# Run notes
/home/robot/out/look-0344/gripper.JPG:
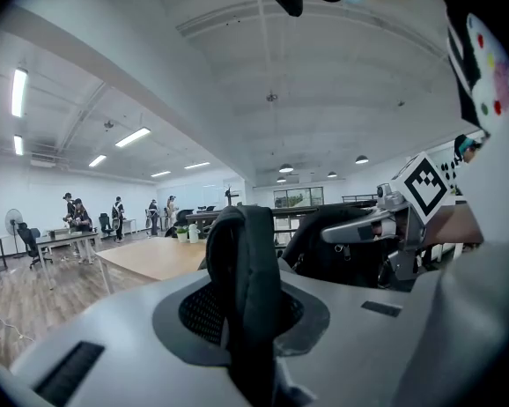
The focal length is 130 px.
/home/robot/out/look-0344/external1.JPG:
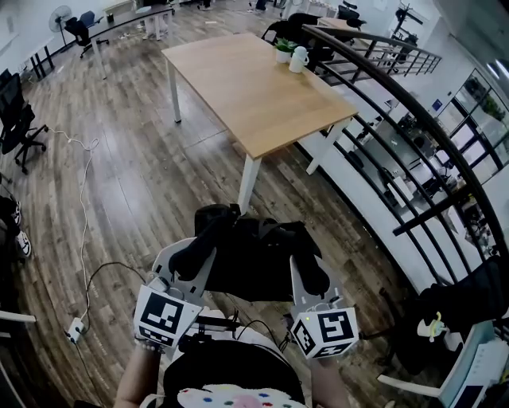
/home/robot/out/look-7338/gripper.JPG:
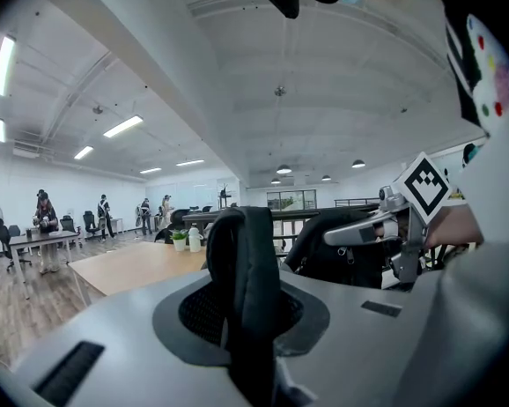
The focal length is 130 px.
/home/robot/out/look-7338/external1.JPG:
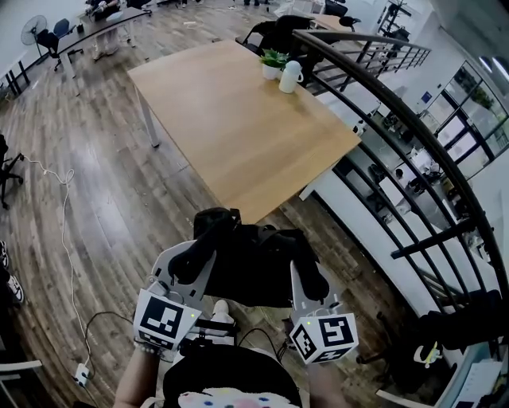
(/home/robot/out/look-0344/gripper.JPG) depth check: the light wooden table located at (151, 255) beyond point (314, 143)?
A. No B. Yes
A
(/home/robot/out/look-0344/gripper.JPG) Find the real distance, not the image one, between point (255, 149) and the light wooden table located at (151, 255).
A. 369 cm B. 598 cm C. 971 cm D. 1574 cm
B
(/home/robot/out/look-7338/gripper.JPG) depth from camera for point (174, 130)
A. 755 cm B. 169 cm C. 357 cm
C
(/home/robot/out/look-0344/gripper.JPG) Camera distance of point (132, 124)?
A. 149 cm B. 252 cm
B
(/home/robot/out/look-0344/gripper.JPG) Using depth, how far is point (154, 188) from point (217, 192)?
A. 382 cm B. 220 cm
A
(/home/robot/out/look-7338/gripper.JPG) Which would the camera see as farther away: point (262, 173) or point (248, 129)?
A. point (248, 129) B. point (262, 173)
B
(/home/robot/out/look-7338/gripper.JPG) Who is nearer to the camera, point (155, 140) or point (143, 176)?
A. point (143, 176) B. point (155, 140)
B
